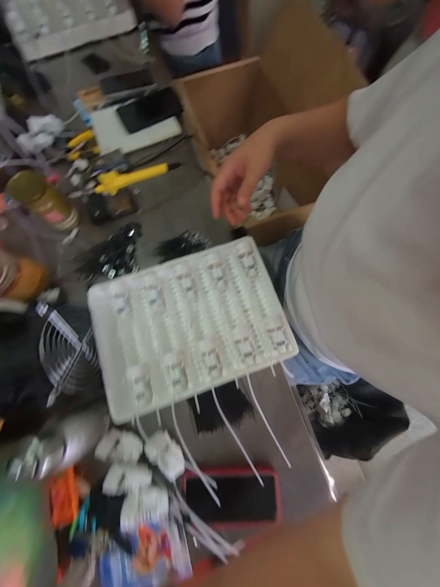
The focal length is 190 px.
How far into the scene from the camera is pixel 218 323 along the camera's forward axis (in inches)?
15.02

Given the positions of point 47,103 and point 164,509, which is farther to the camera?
point 47,103

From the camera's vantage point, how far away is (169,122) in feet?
1.613

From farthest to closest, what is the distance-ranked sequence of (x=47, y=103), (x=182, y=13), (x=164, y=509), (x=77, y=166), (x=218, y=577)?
1. (x=182, y=13)
2. (x=47, y=103)
3. (x=77, y=166)
4. (x=164, y=509)
5. (x=218, y=577)

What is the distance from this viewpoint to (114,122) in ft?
1.635

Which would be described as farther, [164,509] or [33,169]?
[33,169]

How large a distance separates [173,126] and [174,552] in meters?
0.879

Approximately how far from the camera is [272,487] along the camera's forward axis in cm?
33.9

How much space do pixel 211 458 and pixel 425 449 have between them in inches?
11.86

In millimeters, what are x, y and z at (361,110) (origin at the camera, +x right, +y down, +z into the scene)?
(216, -278, 288)

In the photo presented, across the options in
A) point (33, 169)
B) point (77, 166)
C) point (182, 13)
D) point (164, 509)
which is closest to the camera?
point (164, 509)

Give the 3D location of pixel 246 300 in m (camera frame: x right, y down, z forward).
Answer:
(0.054, 0.015, 0.391)

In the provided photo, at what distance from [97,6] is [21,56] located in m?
0.261

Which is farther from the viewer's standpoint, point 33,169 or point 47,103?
point 47,103

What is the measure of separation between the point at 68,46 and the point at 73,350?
88.6cm

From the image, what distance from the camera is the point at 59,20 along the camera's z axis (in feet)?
1.728

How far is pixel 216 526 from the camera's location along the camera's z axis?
309mm

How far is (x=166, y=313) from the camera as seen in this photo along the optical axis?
1.287ft

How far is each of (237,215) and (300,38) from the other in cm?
118.1

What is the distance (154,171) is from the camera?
1.373 feet

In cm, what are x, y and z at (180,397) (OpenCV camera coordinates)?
(-6.8, 17.7, 32.2)

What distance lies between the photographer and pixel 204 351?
33.0cm

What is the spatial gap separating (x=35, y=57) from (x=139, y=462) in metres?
1.088
